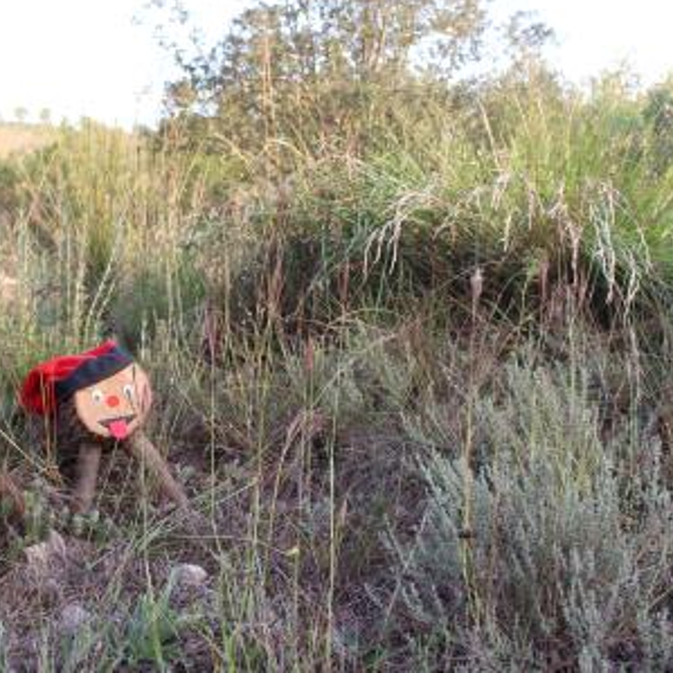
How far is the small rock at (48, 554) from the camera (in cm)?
257.2
